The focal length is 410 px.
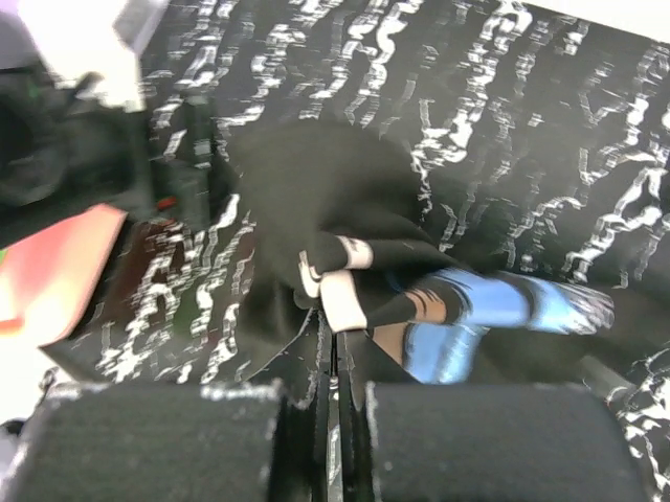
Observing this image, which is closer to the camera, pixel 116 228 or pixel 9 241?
pixel 9 241

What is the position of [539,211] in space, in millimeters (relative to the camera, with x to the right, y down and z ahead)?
(228, -50, 465)

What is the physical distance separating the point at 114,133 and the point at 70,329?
0.486m

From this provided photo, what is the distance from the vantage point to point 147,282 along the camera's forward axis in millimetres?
602

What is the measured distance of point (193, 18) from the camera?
63.5cm

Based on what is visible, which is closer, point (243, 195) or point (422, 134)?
point (422, 134)

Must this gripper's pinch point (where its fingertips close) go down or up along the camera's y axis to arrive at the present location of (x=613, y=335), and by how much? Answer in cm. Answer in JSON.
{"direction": "down", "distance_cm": 6.5}

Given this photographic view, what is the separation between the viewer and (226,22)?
0.616m

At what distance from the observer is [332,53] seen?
1.840 ft

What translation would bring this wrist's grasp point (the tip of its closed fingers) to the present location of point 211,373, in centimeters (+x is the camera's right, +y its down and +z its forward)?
(-17.1, 14.2, 40.7)

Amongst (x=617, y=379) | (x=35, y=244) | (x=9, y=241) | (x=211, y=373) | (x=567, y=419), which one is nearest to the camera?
(x=567, y=419)

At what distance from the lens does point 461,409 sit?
0.033m

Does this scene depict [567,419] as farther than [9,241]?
No

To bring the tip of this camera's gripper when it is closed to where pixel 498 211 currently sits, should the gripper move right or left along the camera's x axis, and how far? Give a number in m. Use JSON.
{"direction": "right", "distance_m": 0.188}

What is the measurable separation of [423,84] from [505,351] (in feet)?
1.120

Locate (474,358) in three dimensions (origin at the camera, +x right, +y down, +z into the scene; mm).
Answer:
(152, 115, 458)

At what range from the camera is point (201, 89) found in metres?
0.615

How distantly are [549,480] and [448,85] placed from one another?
54.8 cm

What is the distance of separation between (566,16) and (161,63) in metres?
0.574

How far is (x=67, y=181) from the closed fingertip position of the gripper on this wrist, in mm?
188

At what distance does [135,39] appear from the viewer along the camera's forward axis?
2.171ft

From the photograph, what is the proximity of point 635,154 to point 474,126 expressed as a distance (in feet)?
0.574

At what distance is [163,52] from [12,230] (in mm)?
535

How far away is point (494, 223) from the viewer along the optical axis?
477mm

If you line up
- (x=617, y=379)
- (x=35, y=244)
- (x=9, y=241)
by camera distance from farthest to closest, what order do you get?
(x=35, y=244) > (x=617, y=379) > (x=9, y=241)

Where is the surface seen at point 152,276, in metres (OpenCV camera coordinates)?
(-0.275, 0.031, 0.601)

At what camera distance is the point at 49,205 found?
230 mm
